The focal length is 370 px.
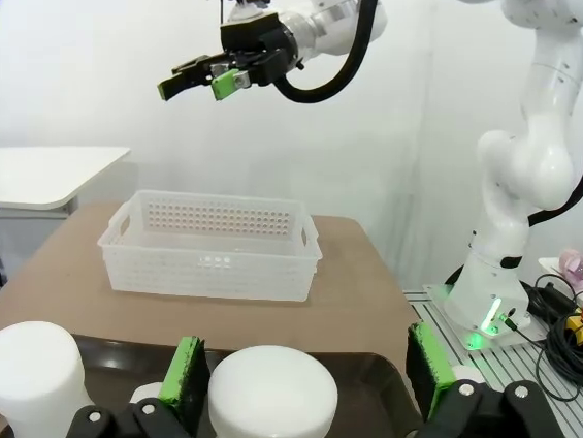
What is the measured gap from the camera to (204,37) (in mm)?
1222

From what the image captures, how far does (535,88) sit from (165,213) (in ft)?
2.236

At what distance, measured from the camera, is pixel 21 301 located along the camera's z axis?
39.6cm

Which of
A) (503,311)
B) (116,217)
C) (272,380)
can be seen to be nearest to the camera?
(272,380)

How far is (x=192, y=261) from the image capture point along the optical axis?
444mm

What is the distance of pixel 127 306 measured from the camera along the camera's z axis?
1.428 ft

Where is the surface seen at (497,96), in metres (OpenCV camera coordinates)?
(0.844, -0.508, 1.318)

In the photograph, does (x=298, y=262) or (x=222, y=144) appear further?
(x=222, y=144)

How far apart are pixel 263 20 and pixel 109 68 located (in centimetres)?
109.6

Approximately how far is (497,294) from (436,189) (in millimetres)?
894

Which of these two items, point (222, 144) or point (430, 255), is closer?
point (222, 144)

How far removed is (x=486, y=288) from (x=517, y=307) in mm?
117

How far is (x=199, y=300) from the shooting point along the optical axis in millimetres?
468

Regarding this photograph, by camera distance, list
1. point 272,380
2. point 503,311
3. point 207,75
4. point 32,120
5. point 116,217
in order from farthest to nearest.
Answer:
1. point 32,120
2. point 503,311
3. point 116,217
4. point 207,75
5. point 272,380

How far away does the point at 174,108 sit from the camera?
4.295 ft

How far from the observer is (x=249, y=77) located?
15.09 inches

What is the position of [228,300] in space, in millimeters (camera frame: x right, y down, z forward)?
(-82, 105, 475)

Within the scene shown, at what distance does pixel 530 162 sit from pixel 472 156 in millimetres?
979

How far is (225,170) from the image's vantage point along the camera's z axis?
4.612 ft

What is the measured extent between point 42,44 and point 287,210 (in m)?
1.321

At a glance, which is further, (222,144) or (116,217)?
(222,144)

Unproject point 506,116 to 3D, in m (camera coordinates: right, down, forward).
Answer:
(0.896, -0.437, 1.348)

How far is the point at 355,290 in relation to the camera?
1.753 ft
